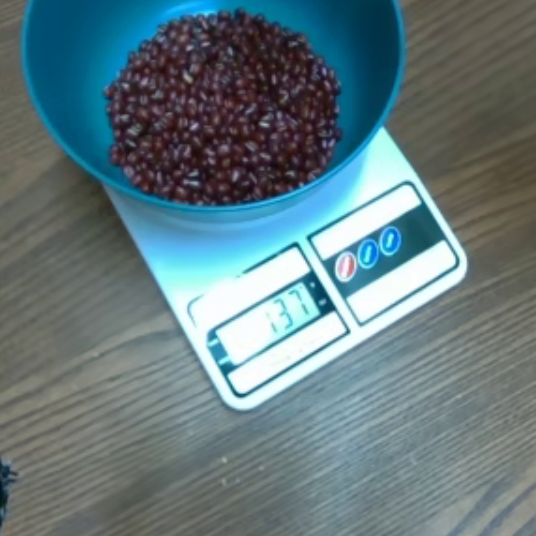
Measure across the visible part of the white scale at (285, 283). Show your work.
Physical size ≈ 15.0 cm
Opposite edges: (171, 305), (413, 172)
Size in pixels = sqrt((413 - 171)^2 + (305 - 172)^2) = 276 px
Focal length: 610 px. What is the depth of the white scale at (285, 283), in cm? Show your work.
Distance = focal length * physical size / size in pixels = 610 * 15.0 / 276 = 33.2 cm
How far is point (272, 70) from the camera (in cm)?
32.1
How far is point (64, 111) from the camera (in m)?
0.279
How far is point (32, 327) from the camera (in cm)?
32.5
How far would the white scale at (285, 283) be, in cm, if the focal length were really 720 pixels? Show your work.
Distance = focal length * physical size / size in pixels = 720 * 15.0 / 276 = 39.1 cm
